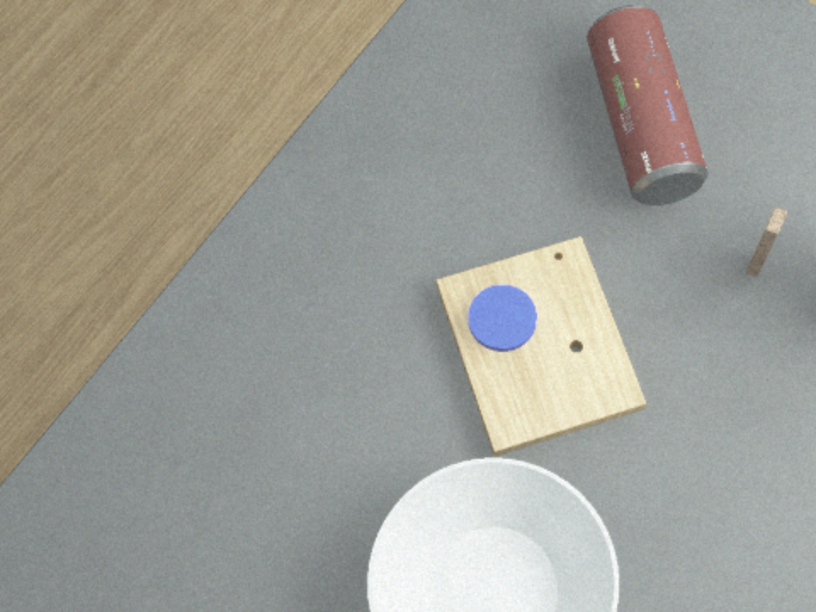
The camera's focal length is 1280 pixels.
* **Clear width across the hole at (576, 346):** 0.9 centimeters
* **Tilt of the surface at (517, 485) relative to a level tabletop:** 50°
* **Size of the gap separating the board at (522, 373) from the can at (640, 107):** 4.4 centimeters
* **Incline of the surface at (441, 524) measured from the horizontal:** 48°
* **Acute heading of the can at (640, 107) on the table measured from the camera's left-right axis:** 79°
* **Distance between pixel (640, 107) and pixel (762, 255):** 12.8 centimeters
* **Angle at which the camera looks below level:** 67°
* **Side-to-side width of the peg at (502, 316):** 4.5 centimeters
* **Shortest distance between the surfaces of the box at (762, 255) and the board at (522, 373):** 9.9 centimeters
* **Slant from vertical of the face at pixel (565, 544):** 42°
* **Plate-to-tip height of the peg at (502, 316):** 0.6 centimeters
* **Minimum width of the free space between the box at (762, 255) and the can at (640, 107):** 5.3 centimeters
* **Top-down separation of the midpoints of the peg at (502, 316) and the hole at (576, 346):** 5.1 centimeters
